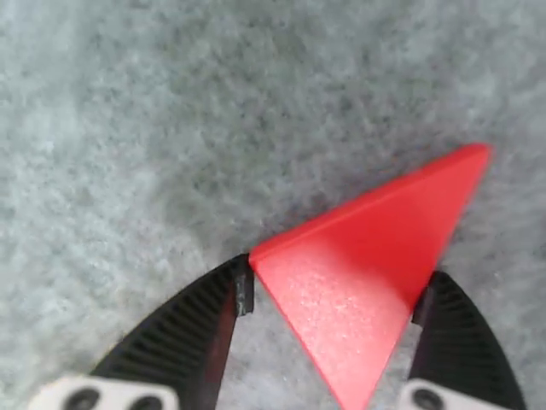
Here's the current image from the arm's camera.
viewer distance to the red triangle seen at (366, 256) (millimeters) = 110
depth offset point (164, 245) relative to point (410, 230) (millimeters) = 23
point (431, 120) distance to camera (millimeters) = 105
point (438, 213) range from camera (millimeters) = 107
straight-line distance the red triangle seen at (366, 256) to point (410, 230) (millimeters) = 14
